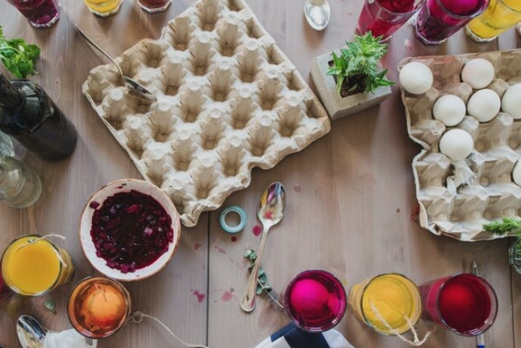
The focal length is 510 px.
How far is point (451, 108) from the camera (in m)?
1.027
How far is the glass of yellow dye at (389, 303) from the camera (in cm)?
93.6
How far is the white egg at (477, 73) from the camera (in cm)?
104.0
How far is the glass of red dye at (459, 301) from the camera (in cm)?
91.1
